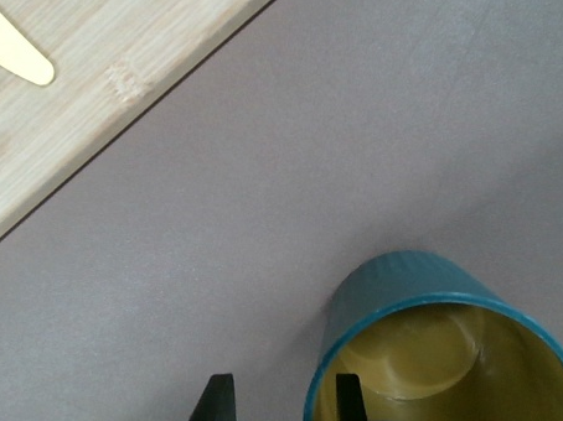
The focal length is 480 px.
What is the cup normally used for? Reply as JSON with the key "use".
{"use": "holding drinks"}

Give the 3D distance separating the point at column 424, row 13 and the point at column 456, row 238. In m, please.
The real-world distance between the point at column 424, row 13 and the point at column 456, row 238 is approximately 0.104 meters.

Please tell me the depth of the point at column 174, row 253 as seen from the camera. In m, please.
The camera's distance to the point at column 174, row 253 comes out to 0.240 meters.

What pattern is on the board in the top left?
light wood grain

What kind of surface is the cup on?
a plain grey surface

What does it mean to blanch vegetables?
boil briefly, then chill in ice water

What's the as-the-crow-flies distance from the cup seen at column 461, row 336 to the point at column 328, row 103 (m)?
Going straight from the cup seen at column 461, row 336 to the point at column 328, row 103 covers 0.126 meters.

